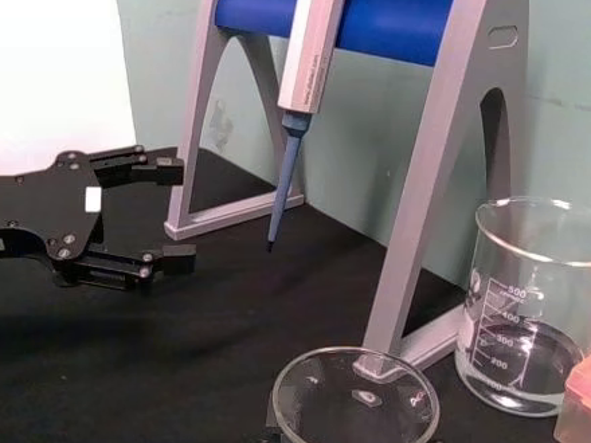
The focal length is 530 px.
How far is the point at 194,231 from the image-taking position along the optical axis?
1.795 feet

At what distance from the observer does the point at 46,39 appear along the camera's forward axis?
93.7 centimetres

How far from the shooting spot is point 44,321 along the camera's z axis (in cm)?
41.5

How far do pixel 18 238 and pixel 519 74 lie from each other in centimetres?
30.0

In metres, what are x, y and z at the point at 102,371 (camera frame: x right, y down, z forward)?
(-0.131, 0.103, 0.364)

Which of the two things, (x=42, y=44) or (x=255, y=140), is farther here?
(x=42, y=44)

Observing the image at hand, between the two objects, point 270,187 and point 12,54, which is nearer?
point 270,187

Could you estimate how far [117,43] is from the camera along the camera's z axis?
100.0 cm

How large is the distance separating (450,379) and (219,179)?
430mm

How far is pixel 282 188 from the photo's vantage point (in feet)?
1.271

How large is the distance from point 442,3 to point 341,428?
0.243 meters

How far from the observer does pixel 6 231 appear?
0.948 ft

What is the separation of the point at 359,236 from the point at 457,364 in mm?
217

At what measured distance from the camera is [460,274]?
0.466 meters

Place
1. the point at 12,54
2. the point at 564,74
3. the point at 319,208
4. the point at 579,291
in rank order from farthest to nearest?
the point at 12,54
the point at 319,208
the point at 564,74
the point at 579,291

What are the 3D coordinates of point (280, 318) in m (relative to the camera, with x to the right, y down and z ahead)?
(-0.012, 0.078, 0.420)

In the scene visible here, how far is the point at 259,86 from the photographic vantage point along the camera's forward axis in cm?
55.0

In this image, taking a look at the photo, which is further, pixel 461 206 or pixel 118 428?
pixel 461 206

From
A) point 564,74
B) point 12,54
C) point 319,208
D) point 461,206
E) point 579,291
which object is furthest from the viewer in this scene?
point 12,54

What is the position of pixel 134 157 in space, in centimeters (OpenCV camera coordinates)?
(-10.3, -4.1, 34.9)

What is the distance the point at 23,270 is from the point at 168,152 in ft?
1.107

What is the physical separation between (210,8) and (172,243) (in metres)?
0.224

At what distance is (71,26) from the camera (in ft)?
3.118
